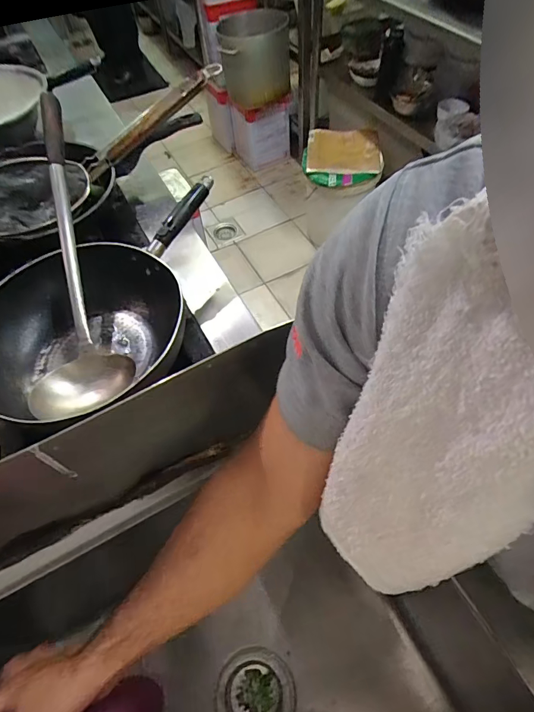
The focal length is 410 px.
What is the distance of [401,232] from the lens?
0.208 m

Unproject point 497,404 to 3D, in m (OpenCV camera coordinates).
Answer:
(0.088, 0.019, 0.159)

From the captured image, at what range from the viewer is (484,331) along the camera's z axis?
16.0 centimetres

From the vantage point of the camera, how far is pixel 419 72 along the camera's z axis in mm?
1444

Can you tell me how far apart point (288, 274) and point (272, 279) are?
0.270ft

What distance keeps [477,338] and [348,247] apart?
0.298 feet

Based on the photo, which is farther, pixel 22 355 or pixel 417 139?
pixel 417 139

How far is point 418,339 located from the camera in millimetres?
181

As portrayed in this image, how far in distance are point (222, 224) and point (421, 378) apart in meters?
1.969

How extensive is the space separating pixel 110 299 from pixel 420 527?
1.832 feet

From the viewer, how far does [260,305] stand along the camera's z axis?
1.725m

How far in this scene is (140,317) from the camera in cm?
62.8

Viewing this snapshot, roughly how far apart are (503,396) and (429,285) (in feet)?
0.173

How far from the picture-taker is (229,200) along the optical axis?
2059mm

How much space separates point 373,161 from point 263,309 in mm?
703

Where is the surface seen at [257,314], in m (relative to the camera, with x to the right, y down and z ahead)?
(-0.038, -0.172, 1.705)

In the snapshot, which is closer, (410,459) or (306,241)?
(410,459)

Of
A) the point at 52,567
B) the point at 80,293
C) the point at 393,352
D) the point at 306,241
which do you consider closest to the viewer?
the point at 393,352

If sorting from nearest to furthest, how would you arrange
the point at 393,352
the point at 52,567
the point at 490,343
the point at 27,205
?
the point at 490,343 < the point at 393,352 < the point at 52,567 < the point at 27,205

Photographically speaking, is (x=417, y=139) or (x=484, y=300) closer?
(x=484, y=300)

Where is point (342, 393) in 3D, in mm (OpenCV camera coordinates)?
(46, 23, 254)

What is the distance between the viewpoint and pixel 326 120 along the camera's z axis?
2.000 m

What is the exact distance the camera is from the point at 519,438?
0.505 feet
